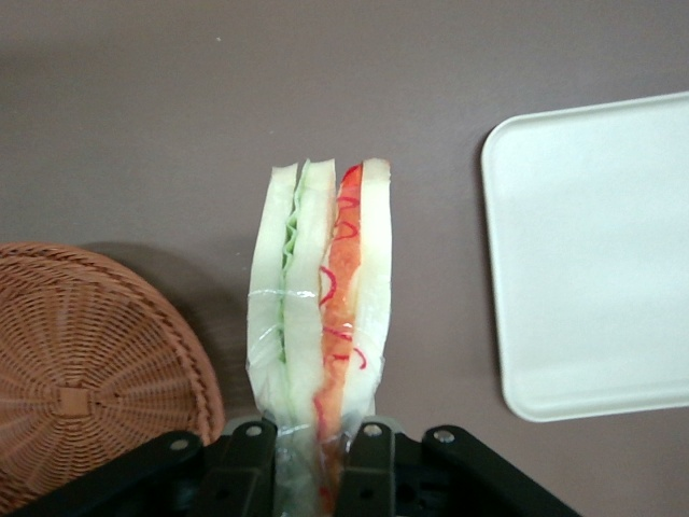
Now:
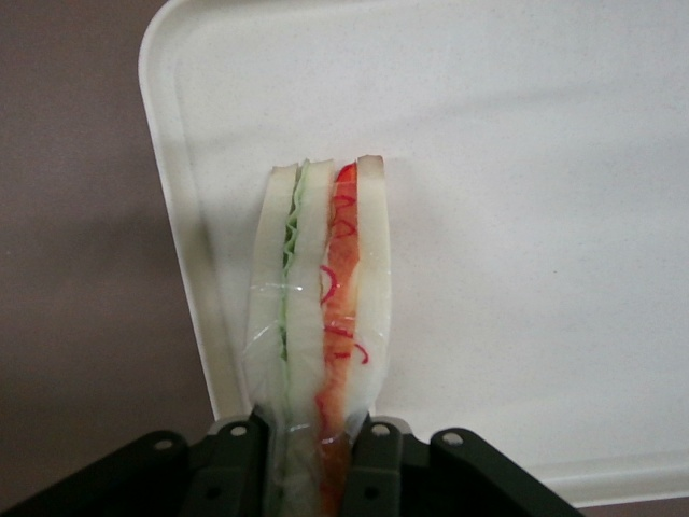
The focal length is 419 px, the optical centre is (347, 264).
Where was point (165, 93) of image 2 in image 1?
[488, 162]
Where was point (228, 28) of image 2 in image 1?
[522, 130]
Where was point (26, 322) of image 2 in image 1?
hidden
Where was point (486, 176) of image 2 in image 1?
[654, 203]
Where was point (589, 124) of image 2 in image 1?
out of view
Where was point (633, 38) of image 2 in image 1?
out of view
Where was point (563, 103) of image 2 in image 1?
out of view
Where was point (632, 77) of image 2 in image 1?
out of view
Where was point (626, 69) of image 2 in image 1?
out of view
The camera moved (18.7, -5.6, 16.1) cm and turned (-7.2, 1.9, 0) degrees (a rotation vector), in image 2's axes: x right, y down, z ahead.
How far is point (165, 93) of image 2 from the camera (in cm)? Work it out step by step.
Match in image 1: (488, 162)
Lens distortion: small
Corrected for the turn = (488, 162) rotated by (7.2, -1.9, 0) degrees = (478, 106)
Shift in x = 478 - 165 = 313 px
Pixels from centre = 478 - 347 = 131 px
Depth = (focal length * move right - pixels from centre * move ahead) / shift = (419 * 18.7 - 131 * 16.1) / 313 = (7835.3 - 2109.1) / 313 = 5726.2 / 313 = 18.3 cm
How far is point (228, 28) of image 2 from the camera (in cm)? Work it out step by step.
Match in image 1: (522, 130)
Lens distortion: small
Corrected for the turn = (522, 130) rotated by (7.2, -1.9, 0) degrees = (514, 72)
Shift in x = 514 - 228 = 286 px
Pixels from centre = 514 - 347 = 167 px
Depth = (focal length * move right - pixels from centre * move ahead) / shift = (419 * 18.7 - 167 * 16.1) / 286 = (7835.3 - 2688.7) / 286 = 5146.6 / 286 = 18.0 cm
